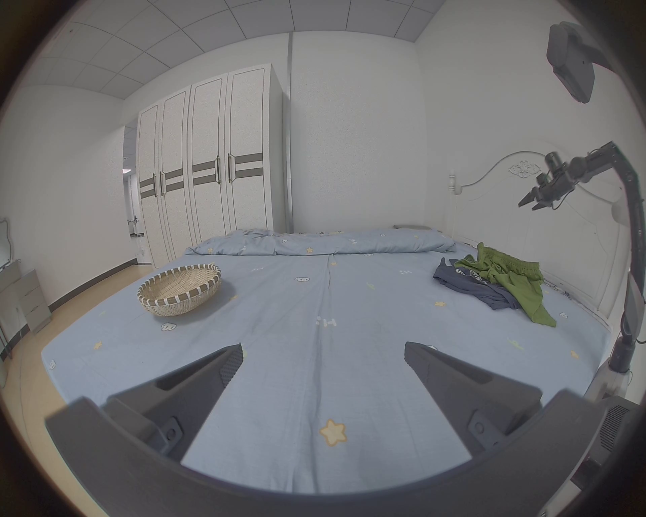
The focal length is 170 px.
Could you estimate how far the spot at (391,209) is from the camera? 1.85 m
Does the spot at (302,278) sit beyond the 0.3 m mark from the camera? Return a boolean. true
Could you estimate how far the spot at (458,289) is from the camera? 0.49 m
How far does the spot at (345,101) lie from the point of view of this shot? 1.45 m
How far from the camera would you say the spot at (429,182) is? 1.67 m
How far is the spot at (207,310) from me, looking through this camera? 0.42 m
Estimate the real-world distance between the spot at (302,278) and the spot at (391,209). 1.61 m
